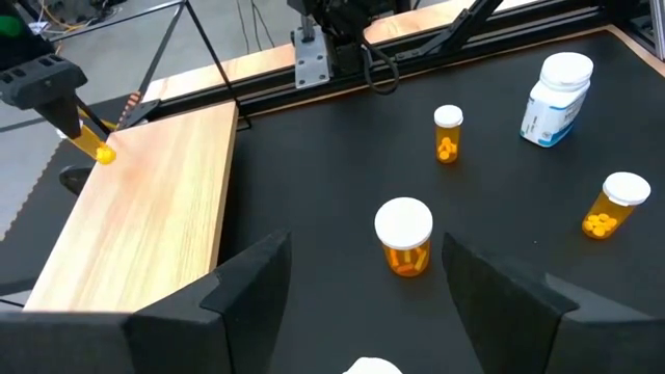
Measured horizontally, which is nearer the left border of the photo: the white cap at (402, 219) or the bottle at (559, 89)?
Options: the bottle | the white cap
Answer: the white cap
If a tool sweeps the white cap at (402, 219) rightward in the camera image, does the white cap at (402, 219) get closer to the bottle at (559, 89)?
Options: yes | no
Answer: yes
